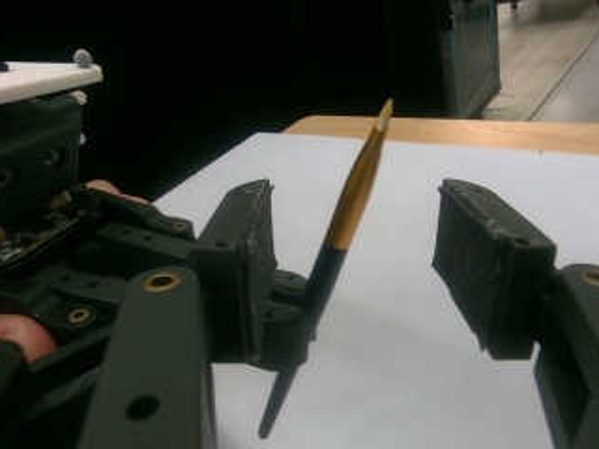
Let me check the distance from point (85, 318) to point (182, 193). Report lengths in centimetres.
41 centimetres
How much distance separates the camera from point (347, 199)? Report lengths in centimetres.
10 centimetres
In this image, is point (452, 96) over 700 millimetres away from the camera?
yes
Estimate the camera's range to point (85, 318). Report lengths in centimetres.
12 centimetres
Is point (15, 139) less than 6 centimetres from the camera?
no
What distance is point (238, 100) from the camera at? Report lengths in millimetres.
1381 millimetres
